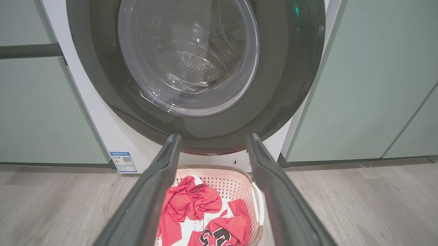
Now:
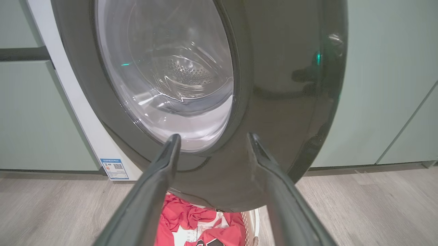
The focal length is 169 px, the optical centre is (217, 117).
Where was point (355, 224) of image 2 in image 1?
[359, 217]
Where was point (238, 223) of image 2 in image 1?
[243, 213]
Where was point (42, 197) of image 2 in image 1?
[54, 189]
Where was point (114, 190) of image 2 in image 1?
[123, 183]
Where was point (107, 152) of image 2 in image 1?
[116, 145]
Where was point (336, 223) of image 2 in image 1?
[340, 216]
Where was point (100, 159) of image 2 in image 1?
[109, 152]
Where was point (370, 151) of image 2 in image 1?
[375, 144]
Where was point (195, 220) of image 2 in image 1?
[202, 211]
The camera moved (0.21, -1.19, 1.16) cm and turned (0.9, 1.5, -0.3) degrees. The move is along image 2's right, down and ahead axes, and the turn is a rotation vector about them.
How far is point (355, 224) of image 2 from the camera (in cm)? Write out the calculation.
Match in image 1: (359, 217)
Lens distortion: too large to triangulate
Estimated depth ~ 54.7 cm
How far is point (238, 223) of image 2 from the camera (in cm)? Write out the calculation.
Match in image 1: (243, 213)
Lens distortion: small
Without the rotation = (243, 213) rotated by (-0.9, -1.5, 0.3) degrees = (238, 216)
Disparity in y = 216 - 223 = -7 px, too small to triangulate
Estimated depth ~ 46.2 cm
